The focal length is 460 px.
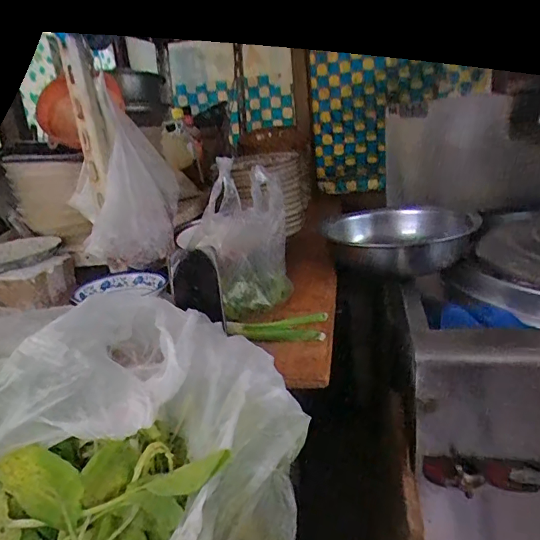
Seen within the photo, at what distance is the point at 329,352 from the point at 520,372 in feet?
0.962

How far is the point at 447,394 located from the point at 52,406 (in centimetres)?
58.7

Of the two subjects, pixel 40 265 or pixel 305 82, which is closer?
pixel 40 265

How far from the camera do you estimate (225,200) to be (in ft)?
2.691

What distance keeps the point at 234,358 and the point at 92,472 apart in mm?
204

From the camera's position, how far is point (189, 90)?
1752 mm

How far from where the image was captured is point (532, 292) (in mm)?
899

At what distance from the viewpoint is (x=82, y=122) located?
0.746m

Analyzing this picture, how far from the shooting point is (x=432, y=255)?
3.116 ft

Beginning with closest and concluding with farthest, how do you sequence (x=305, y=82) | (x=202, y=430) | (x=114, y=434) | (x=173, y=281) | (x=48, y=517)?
(x=48, y=517) < (x=114, y=434) < (x=202, y=430) < (x=173, y=281) < (x=305, y=82)

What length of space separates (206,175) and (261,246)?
62.1cm

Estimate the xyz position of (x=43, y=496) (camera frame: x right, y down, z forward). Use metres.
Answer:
(-0.186, 0.186, 0.381)

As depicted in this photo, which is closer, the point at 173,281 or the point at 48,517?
the point at 48,517

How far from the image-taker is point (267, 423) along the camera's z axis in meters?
0.452

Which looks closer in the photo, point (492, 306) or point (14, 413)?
point (14, 413)

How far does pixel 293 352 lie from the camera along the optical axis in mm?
690

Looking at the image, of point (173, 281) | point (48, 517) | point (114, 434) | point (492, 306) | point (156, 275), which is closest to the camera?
point (48, 517)

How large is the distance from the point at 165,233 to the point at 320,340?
1.058 feet

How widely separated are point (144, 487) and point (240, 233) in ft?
1.541

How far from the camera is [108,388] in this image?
1.389 feet

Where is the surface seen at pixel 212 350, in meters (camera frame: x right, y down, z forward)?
(-0.071, 0.100, 0.572)

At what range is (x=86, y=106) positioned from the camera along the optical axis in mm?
740

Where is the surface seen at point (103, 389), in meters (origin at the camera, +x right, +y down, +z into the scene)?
(-0.150, 0.107, 0.417)
